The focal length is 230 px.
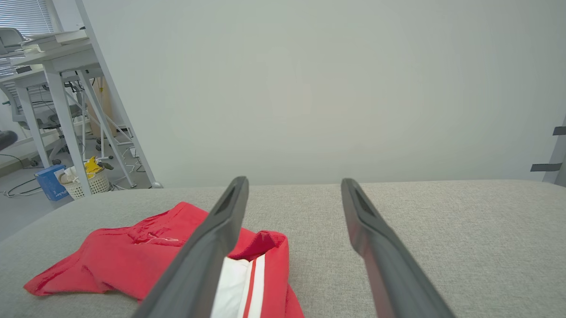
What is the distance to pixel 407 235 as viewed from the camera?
0.952 feet

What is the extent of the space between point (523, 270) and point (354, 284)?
6.92 inches

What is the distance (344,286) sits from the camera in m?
0.24

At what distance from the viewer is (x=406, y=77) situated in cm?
51.4

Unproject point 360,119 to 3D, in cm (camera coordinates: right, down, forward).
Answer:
(19.5, -9.9, 58.0)

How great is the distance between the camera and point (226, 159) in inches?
29.37

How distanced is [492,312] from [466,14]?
51.5cm

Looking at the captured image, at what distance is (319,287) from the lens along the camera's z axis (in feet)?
0.79

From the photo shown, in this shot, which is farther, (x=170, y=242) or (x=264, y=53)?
(x=264, y=53)

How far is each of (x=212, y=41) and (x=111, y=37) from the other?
0.32 meters

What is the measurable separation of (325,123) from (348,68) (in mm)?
144

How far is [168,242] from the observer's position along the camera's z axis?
316mm

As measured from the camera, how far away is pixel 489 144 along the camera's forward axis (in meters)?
0.53

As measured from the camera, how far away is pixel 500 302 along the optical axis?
20.0 cm

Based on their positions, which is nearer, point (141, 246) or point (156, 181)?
point (141, 246)

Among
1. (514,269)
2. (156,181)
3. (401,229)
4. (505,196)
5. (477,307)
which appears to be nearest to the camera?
(477,307)

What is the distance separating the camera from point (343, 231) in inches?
12.32

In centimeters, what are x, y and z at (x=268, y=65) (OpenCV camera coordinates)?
(-3.5, -23.1, 58.1)

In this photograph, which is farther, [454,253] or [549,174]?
[549,174]

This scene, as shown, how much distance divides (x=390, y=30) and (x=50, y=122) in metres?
2.91

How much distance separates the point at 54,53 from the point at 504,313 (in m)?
1.31

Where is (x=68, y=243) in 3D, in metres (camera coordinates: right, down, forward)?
(-0.361, 0.142, 0.381)

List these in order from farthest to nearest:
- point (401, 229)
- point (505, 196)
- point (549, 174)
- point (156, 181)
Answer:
point (156, 181)
point (549, 174)
point (505, 196)
point (401, 229)
